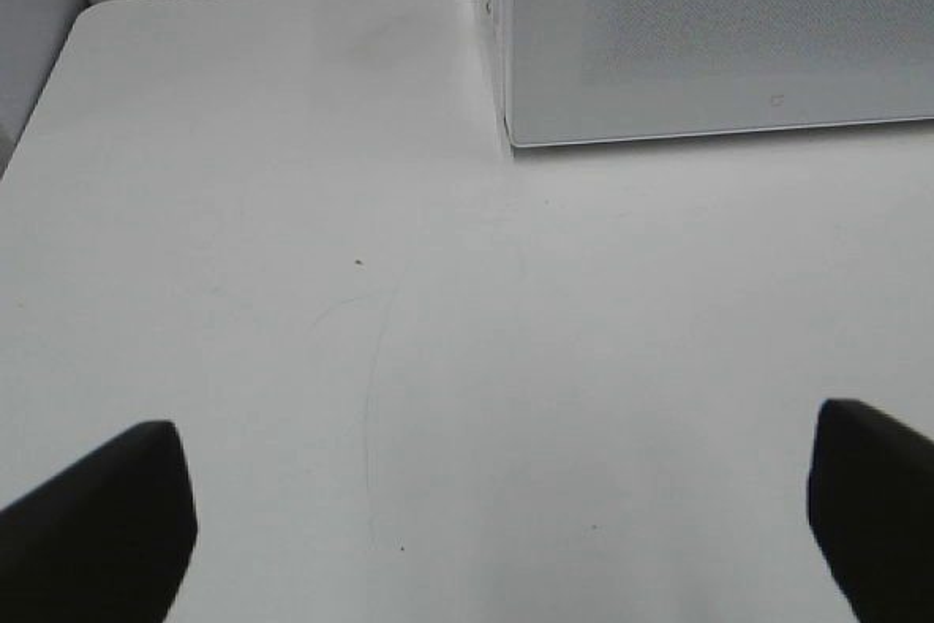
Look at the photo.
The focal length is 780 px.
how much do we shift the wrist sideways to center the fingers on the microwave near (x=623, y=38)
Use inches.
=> right by 3.1 inches
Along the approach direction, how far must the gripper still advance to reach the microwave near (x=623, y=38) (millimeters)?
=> 400 millimeters
